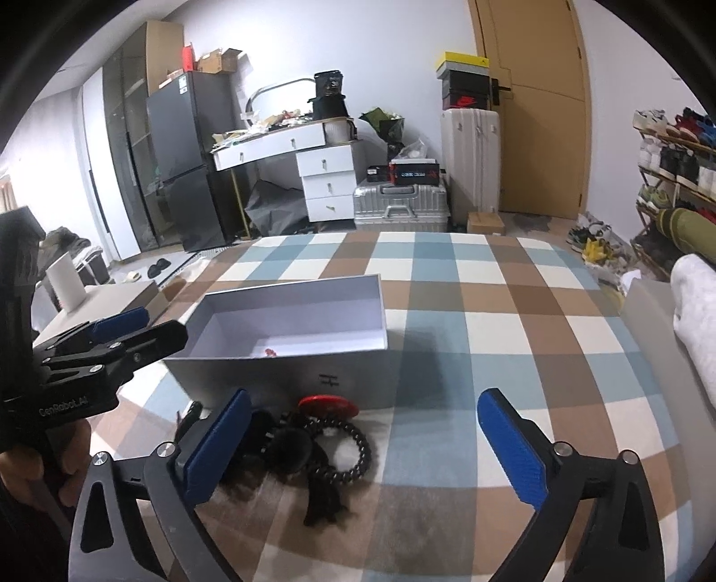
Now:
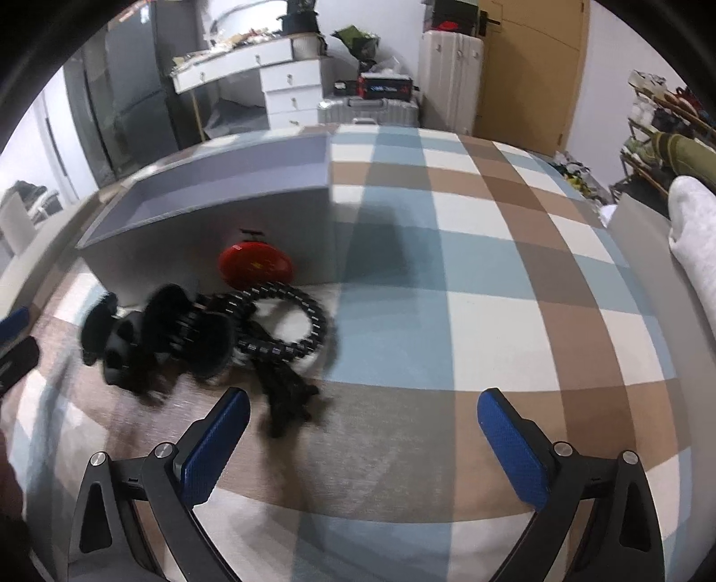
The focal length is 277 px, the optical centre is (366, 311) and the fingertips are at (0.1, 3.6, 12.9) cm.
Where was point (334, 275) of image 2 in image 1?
[387, 401]
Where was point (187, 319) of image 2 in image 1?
[272, 432]
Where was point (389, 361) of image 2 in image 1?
[428, 469]
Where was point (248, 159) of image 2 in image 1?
[312, 293]
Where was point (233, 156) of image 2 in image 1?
[298, 288]
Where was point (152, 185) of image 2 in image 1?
[221, 301]
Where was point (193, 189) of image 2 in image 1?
[261, 312]
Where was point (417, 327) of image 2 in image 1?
[450, 442]
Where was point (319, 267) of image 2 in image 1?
[376, 396]
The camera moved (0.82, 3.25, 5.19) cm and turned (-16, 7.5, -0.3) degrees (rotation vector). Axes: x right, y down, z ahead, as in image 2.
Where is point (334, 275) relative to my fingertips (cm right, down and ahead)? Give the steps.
Match in image 1: (387, 401)
Lens distortion: too large to triangulate
Estimated depth ~ 16.2 cm
Right of the camera = (x - centre x) * depth / focal length = (334 - 366) * 16.2 / 277 = -1.9 cm
Down from the camera = (y - centre y) * depth / focal length = (275 - 311) * 16.2 / 277 = -2.1 cm
From the fingertips = (right, down, depth) - fingertips = (-1.9, -2.1, 16.2) - (0.1, 3.6, 12.9) = (-2.0, -5.7, 3.3) cm
Between the fingers? no
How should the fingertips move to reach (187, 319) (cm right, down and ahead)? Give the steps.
Match in image 1: (272, 432)
Lens distortion: too large to triangulate
Estimated depth ~ 11.8 cm
Right of the camera ~ -9.0 cm
Down from the camera ~ 0.4 cm
From the fingertips = (right, down, depth) - fingertips = (-9.0, 0.4, 11.8) - (0.1, 3.6, 12.9) = (-9.1, -3.2, -1.1) cm
Between the fingers? no
